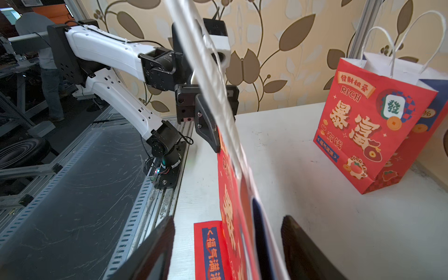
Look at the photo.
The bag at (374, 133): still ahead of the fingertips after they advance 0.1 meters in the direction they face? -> Yes.
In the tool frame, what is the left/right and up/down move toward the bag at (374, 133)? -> Right: 317 millimeters; down: 59 millimeters.
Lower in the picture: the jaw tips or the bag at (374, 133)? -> The jaw tips.
